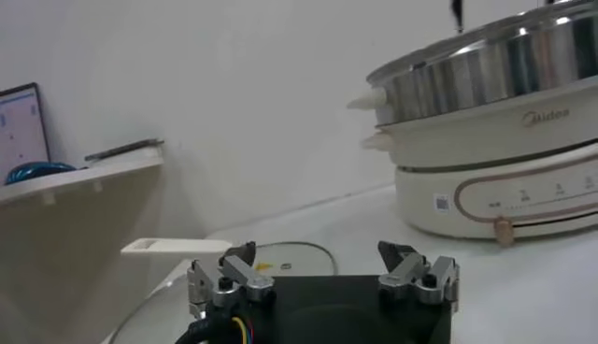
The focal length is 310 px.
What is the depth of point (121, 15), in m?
0.74
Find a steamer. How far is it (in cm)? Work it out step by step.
Position in the image: (495, 85)
Opposite edges: (468, 32), (513, 239)
Span in the image = sqrt((513 - 468)^2 + (239 - 32)^2) = 212 px
Physical span: about 21.3 cm
Depth = focal length * physical span / span in the image = 310 * 21.3 / 212 = 31.1 cm
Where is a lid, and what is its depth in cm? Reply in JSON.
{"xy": [281, 253], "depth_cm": 49.5}
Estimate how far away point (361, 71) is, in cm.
71.4
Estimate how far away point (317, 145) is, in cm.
74.6
